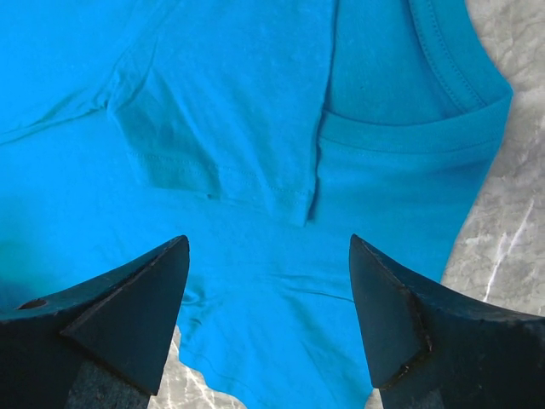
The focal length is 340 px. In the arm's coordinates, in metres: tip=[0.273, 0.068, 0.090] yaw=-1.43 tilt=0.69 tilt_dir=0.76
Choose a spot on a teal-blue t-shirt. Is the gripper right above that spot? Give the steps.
Teal-blue t-shirt: pixel (283, 128)
Going straight down, the gripper lands at: (324, 195)
Offset right in the picture ≈ -0.028 m
Offset up in the picture ≈ 0.042 m
Picture right, in the arm's axes = (cos(yaw), sin(yaw)) = (cos(-1.43), sin(-1.43)) = (0.140, -0.990)
Picture up, in the arm's axes = (-sin(yaw), cos(yaw)) = (0.990, 0.140)
Move = offset right × picture right + offset up × picture up = -0.028 × (0.140, -0.990) + 0.042 × (0.990, 0.140) = (0.038, 0.034) m
New position = tip + move = (0.273, 0.068) + (0.038, 0.034) = (0.311, 0.102) m
Distance to move = √(0.038² + 0.034²) = 0.051 m
Lined up (within 0.02 m)? 0.051 ≥ 0.02, so no
